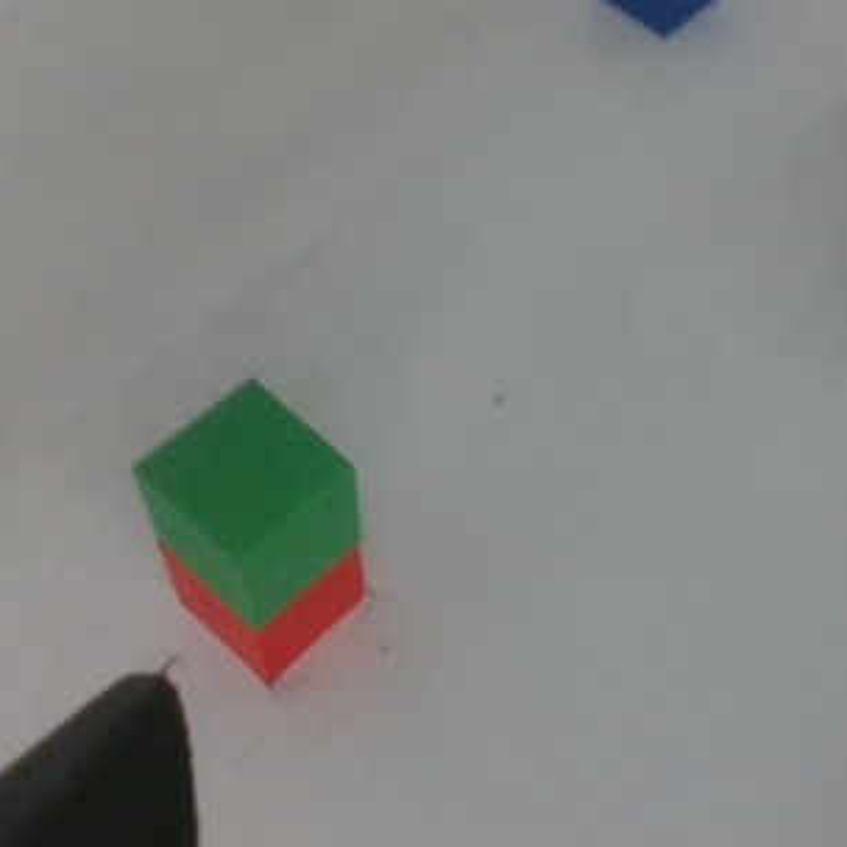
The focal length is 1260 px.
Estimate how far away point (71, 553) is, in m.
0.502
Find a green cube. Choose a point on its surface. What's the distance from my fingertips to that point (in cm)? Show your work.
Where the fingertips would meet: pixel (572, 763), depth ≈ 11.9 cm
Green cube: pixel (249, 486), depth ≈ 40.6 cm
Ahead = object depth - fingertip depth = 40.6 - 11.9 = 28.7 cm
Right of the fingertips ≈ -9.4 cm
Down from the fingertips ≈ -1.5 cm
Straight-line distance = √(ahead² + right² + down²) = √(28.7² + (-9.4)² + (-1.5)²) = 30.2 cm
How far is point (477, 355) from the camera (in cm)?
56.2
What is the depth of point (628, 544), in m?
0.517
